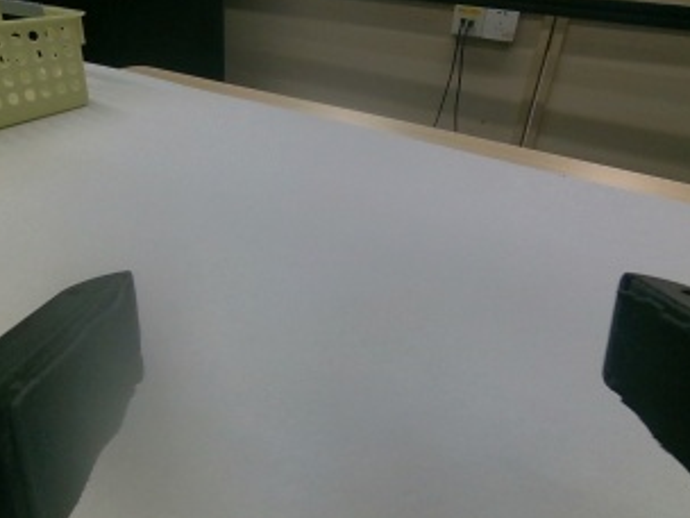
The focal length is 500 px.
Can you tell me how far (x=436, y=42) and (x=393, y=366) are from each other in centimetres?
138.6

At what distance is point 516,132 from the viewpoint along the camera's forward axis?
1455 mm

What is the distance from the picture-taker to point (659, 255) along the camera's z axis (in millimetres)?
304

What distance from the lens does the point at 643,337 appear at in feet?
0.28

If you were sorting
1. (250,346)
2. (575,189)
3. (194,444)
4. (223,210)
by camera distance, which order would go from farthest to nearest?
(575,189)
(223,210)
(250,346)
(194,444)

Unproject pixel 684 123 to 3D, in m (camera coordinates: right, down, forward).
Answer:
(0.868, -0.346, 1.285)

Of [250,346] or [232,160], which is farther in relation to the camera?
[232,160]

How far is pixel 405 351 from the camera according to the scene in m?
0.22

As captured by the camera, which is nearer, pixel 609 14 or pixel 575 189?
pixel 575 189

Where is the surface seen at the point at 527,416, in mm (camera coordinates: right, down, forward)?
(71, 62, 195)

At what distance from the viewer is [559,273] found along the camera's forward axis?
10.98 inches

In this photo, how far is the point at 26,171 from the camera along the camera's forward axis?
346mm

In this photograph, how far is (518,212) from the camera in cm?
33.9

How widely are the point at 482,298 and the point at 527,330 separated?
0.092 feet

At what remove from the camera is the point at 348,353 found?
0.22m

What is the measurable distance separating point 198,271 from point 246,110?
0.28 meters

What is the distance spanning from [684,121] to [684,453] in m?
1.50

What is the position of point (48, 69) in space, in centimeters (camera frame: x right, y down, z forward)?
(-26.3, -16.9, 42.5)

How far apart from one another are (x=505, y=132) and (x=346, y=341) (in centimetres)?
139.1

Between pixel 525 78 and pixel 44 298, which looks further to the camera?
pixel 525 78

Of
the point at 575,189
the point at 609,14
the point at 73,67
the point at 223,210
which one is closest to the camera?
the point at 223,210

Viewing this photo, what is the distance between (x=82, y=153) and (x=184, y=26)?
40.36 inches

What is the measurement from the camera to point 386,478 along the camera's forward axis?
0.553 feet
